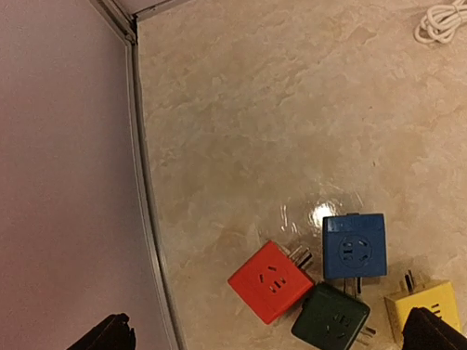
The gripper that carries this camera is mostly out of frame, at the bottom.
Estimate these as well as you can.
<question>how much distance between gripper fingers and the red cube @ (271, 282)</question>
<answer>204 mm</answer>
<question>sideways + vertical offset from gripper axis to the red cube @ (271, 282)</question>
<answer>7 mm to the right, then 133 mm down</answer>
